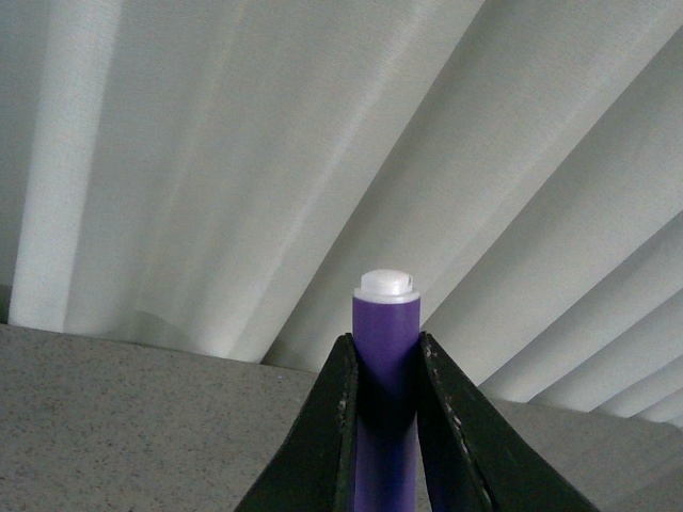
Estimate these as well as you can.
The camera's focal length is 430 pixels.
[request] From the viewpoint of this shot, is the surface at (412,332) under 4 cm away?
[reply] no
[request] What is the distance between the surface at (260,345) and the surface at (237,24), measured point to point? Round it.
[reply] 31 cm
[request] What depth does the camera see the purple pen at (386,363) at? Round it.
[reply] 9 cm
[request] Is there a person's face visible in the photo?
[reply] No, there is no face in the photo.
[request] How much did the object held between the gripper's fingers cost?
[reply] The photo can't tell us what the held object cost.
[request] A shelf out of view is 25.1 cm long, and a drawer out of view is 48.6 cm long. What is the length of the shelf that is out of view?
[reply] 25.1 cm
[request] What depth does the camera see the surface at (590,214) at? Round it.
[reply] 43 cm
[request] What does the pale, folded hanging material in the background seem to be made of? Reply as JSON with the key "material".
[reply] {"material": "fabric"}
